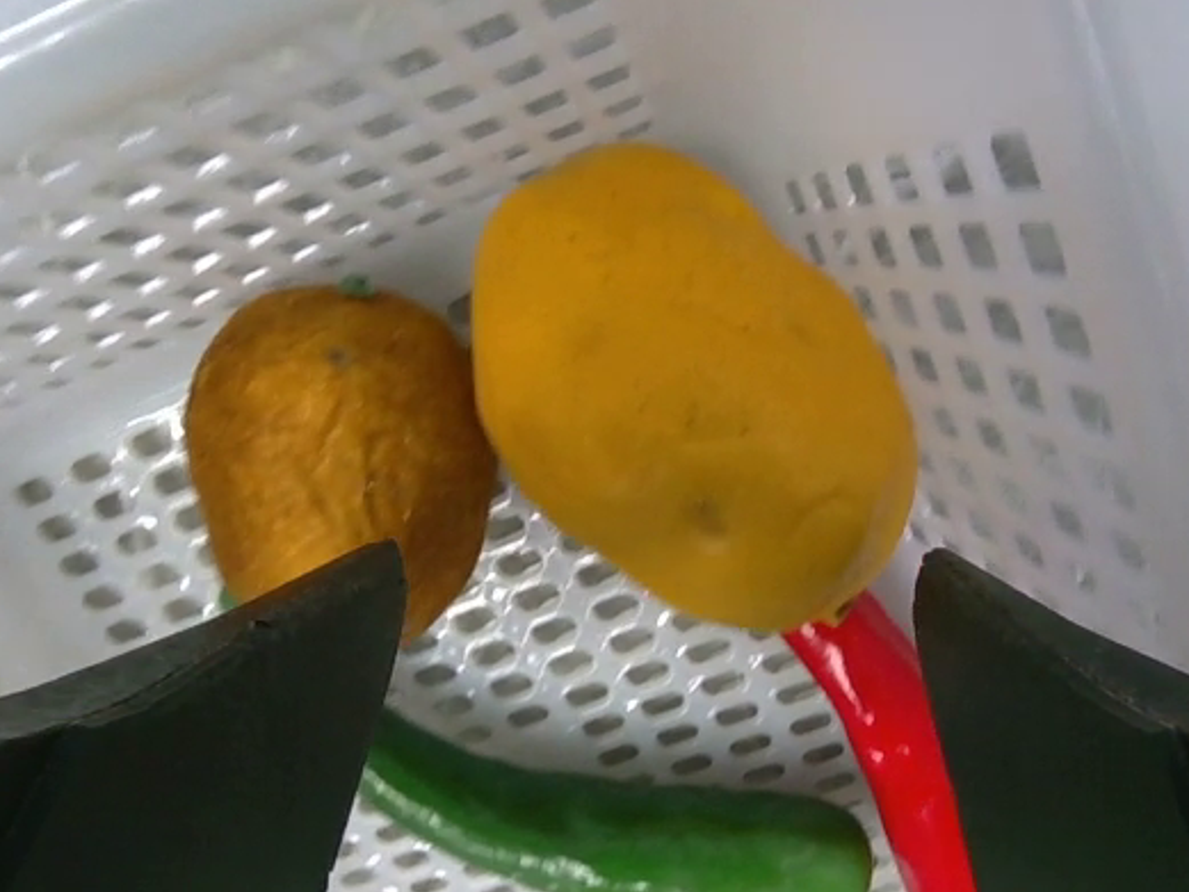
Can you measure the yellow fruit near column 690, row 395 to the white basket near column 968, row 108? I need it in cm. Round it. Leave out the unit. 5
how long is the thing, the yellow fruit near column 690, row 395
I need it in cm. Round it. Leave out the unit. 9
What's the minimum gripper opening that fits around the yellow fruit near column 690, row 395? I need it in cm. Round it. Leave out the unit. 6
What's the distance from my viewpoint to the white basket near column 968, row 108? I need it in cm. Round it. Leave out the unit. 10
